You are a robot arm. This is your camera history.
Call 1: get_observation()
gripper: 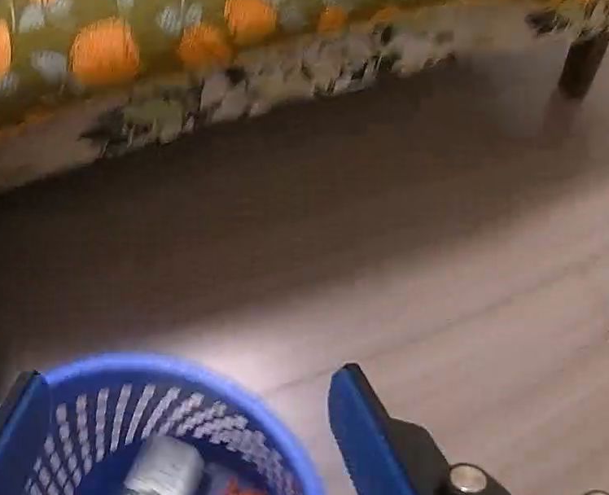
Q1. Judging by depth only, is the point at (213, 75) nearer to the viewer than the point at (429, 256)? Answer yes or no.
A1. Yes.

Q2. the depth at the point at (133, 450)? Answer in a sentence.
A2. The point at (133, 450) lies at roughly 43.8 centimeters from the camera.

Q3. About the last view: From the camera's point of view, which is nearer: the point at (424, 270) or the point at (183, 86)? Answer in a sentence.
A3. Of the point at (424, 270) and the point at (183, 86), the shallower in depth is the point at (183, 86).

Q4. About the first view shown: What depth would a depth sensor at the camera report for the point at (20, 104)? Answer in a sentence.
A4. From the lens, the point at (20, 104) is about 31.9 centimeters away.

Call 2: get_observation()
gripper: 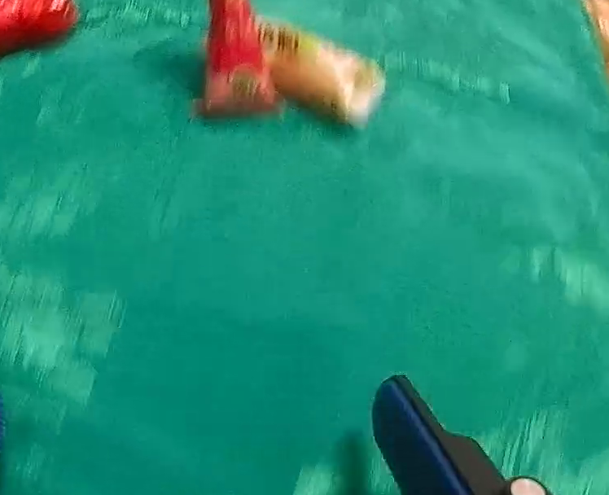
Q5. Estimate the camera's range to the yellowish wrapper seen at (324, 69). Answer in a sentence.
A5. The distance from the camera to the yellowish wrapper seen at (324, 69) is 21.6 centimeters.

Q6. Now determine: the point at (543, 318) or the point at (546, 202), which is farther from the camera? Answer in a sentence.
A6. Comparing the point at (546, 202) and the point at (543, 318), the more distant object is the point at (546, 202).

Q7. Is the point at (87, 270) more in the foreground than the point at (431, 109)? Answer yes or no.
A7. Yes.

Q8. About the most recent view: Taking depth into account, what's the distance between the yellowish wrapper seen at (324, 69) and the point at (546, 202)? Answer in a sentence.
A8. A string stretched from the yellowish wrapper seen at (324, 69) to the point at (546, 202) would measure 11.5 centimeters.

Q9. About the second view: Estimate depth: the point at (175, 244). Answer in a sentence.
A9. The distance between the lens and the point at (175, 244) is 16.7 centimeters.

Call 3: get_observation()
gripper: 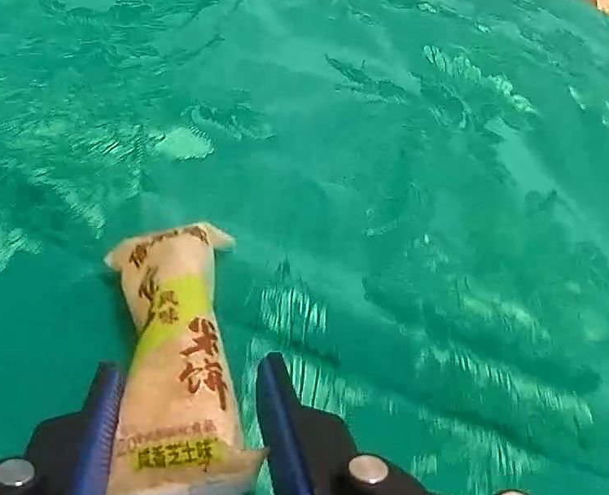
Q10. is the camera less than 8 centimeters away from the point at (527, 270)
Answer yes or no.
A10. No.

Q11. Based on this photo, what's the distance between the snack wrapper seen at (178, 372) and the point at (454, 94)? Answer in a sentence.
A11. distance from the snack wrapper seen at (178, 372) to the point at (454, 94) is roughly 21.9 centimeters

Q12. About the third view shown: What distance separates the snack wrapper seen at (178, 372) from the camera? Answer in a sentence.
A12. The depth of the snack wrapper seen at (178, 372) is 10.5 centimeters.

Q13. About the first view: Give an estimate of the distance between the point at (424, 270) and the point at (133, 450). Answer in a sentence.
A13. The real-world distance between the point at (424, 270) and the point at (133, 450) is approximately 41.7 centimeters.

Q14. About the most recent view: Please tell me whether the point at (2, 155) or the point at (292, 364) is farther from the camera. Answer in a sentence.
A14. Of the two, the point at (2, 155) and the point at (292, 364), the farther is the point at (2, 155).

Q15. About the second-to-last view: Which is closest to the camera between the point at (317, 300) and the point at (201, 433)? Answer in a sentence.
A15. Comparing the point at (317, 300) and the point at (201, 433), the smaller distance from the camera belongs to the point at (201, 433).

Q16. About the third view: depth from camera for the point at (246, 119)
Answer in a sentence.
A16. The range from the camera to the point at (246, 119) is 21.6 centimeters.

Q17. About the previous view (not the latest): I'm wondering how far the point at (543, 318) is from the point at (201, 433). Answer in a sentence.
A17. Between the point at (201, 433) and the point at (543, 318), the distance is 12.0 centimeters.

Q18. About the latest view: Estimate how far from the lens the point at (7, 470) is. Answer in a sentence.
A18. The point at (7, 470) lies at roughly 6.7 centimeters from the camera.

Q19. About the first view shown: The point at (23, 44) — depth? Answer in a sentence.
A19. The scene depth at the point at (23, 44) is 29.7 centimeters.

